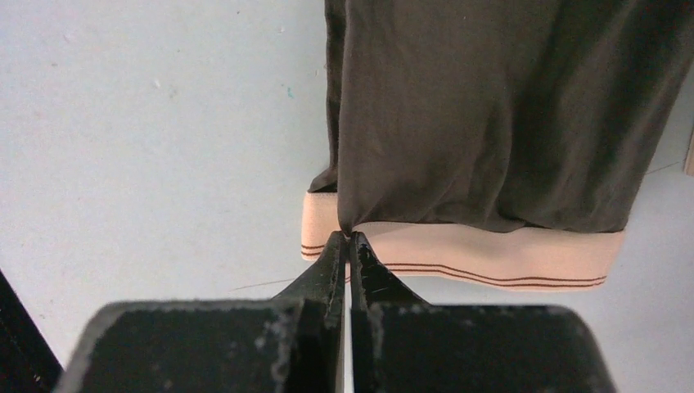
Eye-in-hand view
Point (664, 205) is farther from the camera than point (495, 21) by 5 cm.
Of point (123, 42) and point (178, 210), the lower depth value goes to point (123, 42).
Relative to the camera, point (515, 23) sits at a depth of 14 cm.
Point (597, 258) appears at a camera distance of 17 cm.
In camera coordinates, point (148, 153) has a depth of 15 cm.
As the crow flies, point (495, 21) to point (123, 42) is 14 cm.
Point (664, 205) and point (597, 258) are 6 cm apart.
